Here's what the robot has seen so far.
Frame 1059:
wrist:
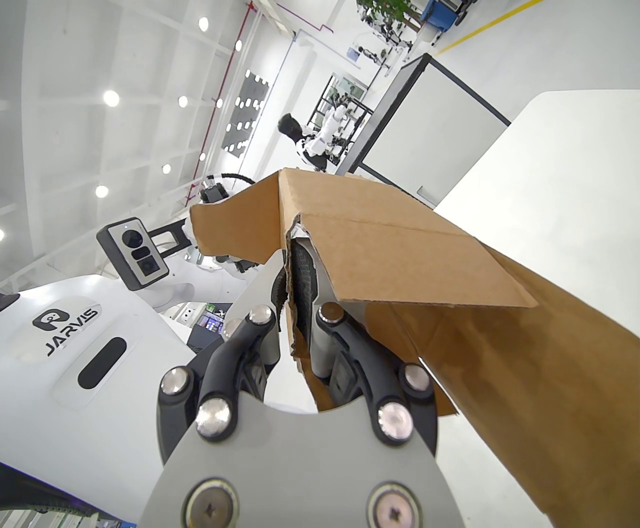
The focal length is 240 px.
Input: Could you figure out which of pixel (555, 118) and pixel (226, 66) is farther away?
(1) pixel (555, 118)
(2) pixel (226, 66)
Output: 2
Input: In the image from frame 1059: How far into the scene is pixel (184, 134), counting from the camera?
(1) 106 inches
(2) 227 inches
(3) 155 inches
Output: 2
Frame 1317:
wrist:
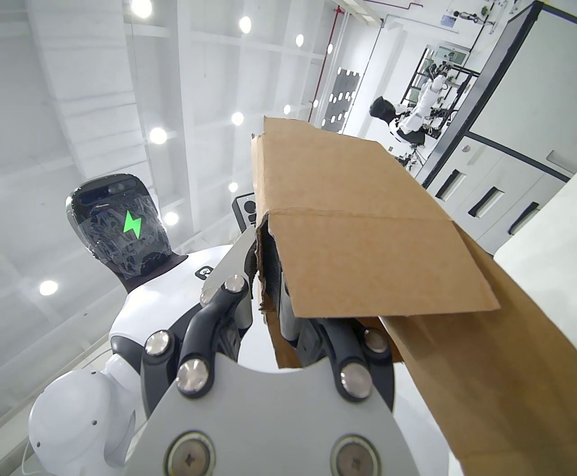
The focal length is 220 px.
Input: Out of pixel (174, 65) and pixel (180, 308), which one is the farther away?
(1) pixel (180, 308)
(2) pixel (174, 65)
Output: 2
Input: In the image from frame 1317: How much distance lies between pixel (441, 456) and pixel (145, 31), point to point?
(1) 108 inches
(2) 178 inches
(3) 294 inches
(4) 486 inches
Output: 2
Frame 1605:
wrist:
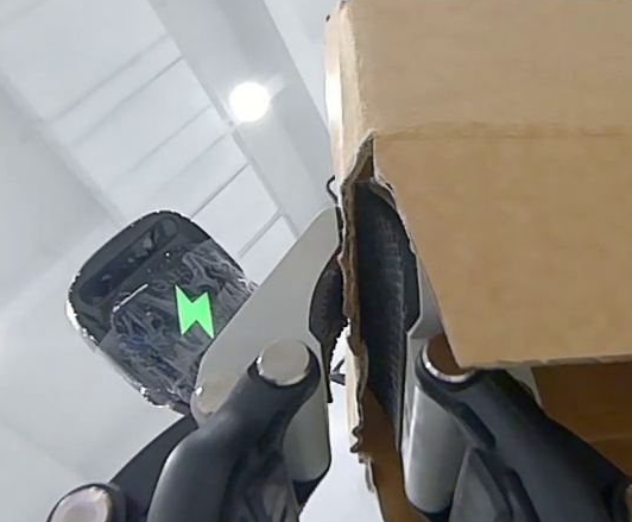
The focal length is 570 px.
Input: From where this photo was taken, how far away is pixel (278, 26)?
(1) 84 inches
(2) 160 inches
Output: 2
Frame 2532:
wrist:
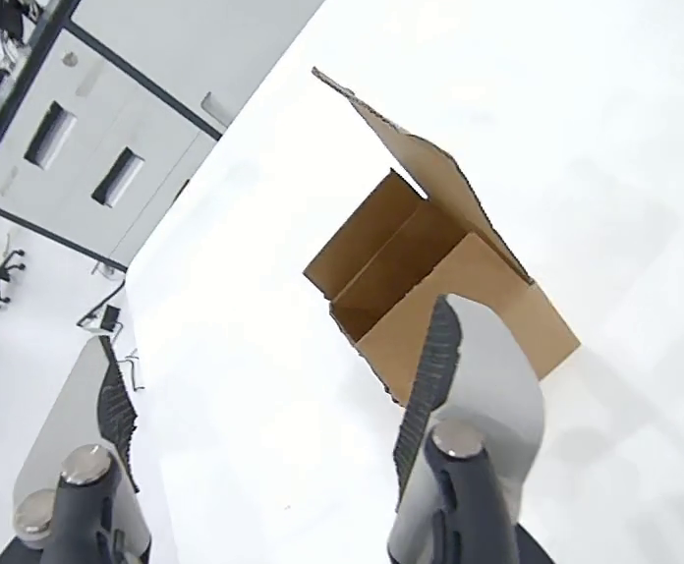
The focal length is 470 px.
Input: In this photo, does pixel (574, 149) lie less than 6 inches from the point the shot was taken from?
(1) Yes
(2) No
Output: 2
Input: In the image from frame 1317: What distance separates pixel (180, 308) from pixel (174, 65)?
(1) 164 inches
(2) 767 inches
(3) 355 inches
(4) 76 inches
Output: 1
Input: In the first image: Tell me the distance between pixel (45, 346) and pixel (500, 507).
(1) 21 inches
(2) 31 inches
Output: 1
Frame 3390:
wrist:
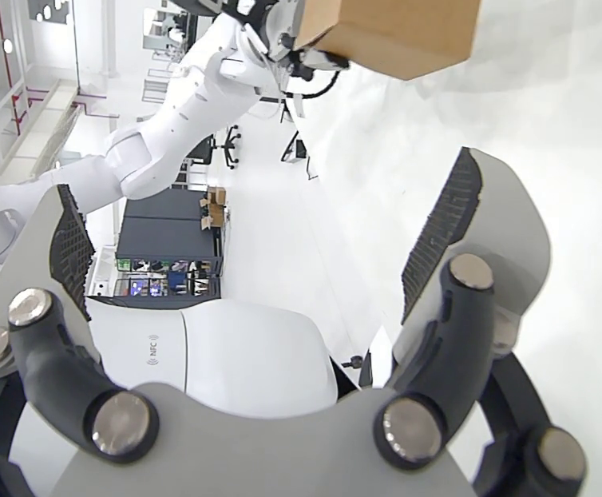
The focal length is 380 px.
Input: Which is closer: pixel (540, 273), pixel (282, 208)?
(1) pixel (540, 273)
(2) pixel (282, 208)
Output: 1
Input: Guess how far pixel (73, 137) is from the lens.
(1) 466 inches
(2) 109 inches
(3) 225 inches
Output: 3
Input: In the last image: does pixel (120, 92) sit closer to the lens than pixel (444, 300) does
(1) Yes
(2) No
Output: 2
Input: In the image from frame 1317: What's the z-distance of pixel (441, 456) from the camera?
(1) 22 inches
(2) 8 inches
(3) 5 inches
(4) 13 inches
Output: 4
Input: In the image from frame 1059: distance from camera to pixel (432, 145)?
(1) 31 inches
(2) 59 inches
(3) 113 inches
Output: 1
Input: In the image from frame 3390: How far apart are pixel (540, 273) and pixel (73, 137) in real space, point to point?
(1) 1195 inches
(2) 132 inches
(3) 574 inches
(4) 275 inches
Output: 4
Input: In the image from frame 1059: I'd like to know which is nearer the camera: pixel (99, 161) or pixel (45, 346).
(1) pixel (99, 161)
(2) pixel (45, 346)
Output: 2
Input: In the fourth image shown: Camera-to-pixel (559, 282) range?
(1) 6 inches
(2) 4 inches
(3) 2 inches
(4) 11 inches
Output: 4
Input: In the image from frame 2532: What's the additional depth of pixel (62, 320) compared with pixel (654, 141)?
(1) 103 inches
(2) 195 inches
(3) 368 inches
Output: 1
